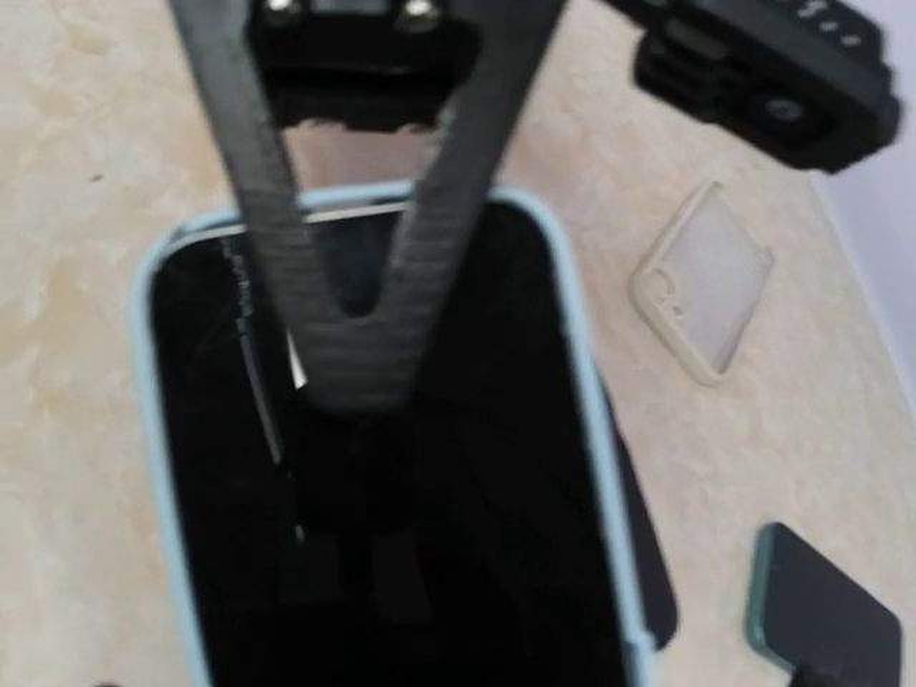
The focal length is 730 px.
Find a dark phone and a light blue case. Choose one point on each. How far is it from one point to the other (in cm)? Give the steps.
Dark phone: pixel (418, 544), depth ≈ 11.7 cm
Light blue case: pixel (215, 225), depth ≈ 11.7 cm
Gap across the image ≈ 6.2 cm
Depth gap = 11.7 − 11.7 = 0.0 cm
Straight-line distance = √(gap across the image² + depth gap²) = √(6.2² + 0.0²) = 6.2 cm
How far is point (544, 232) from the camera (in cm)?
12.4
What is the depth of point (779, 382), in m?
0.43
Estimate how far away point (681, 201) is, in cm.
45.0
